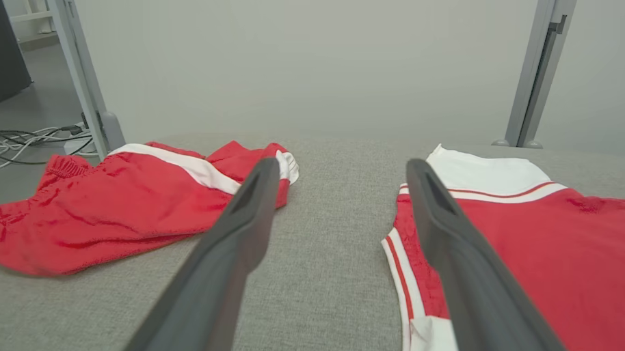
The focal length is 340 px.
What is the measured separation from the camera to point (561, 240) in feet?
0.824

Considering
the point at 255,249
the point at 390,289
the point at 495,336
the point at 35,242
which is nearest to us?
the point at 495,336

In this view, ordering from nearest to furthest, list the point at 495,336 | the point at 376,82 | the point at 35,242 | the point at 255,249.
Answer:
1. the point at 495,336
2. the point at 255,249
3. the point at 35,242
4. the point at 376,82

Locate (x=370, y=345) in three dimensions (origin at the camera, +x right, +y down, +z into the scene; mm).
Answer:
(35, 101, 205)

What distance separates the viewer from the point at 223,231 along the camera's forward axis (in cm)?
8.2

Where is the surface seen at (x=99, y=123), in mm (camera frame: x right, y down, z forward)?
(-580, -145, 976)

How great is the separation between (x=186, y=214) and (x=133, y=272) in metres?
0.058

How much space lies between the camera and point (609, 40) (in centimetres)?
53.7

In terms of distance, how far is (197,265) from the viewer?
0.074 m

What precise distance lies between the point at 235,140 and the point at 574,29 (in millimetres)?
635

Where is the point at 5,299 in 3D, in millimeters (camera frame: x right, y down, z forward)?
(-217, 88, 263)

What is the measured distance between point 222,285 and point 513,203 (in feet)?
0.986

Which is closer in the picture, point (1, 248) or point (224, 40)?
point (1, 248)

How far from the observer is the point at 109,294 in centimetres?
25.6

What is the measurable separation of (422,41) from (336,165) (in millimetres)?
394

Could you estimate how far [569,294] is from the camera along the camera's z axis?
8.37 inches

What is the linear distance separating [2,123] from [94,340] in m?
1.728

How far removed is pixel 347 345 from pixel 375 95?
0.582 m

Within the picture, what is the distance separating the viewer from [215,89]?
2.622 ft

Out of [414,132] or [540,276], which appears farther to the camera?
[414,132]

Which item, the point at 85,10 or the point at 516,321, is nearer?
the point at 516,321

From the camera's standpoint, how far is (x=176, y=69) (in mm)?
797

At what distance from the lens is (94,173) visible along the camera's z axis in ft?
1.110
